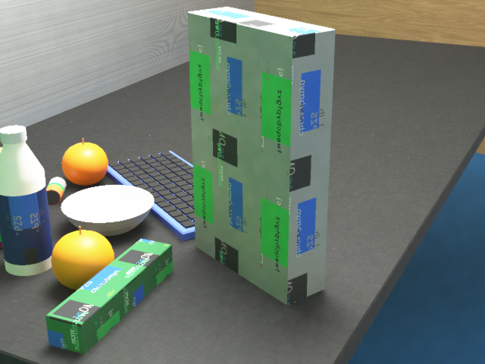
For the box seen at (x=108, y=296), the width is 5.6 cm.
In this photo, of the bowl seen at (x=107, y=208) and the bottle seen at (x=23, y=207), the more distant one is the bowl.
A string stretched from the bottle seen at (x=23, y=207) to the box seen at (x=108, y=296) would measure 17.1 cm.
Looking through the camera, the box seen at (x=108, y=296) is about 78.5 cm away.
